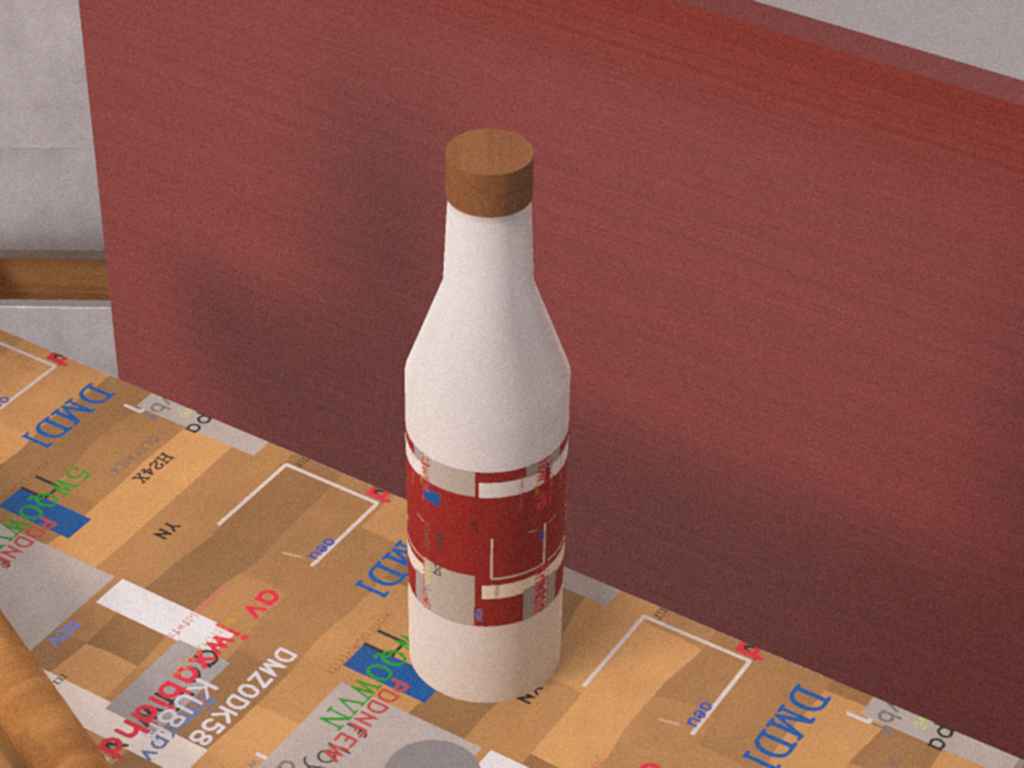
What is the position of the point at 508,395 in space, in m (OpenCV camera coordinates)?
(-0.001, 0.004, 0.848)

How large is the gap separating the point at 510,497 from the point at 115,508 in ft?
0.740

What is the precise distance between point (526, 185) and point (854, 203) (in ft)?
1.026

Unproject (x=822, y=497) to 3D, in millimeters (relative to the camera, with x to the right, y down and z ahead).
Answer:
(154, 56, 1194)

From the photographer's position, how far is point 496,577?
89.5 centimetres

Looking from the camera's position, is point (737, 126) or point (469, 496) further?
point (737, 126)

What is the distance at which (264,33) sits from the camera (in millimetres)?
1237

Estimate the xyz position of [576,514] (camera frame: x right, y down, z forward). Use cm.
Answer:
(3.5, 7.0, 129.7)

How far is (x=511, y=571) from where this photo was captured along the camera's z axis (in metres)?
0.895

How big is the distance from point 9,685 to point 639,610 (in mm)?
252

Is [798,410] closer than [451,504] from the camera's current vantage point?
No

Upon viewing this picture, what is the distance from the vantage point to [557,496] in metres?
0.891

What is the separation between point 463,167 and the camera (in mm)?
810

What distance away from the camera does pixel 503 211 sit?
816mm

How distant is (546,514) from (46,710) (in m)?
0.198

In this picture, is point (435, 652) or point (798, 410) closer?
point (435, 652)

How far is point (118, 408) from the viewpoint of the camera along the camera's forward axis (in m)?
1.078

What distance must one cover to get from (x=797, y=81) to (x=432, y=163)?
8.82 inches

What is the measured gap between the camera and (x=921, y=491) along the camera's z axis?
115.7 cm

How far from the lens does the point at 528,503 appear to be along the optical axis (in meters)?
0.878

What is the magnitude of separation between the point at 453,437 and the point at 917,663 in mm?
442
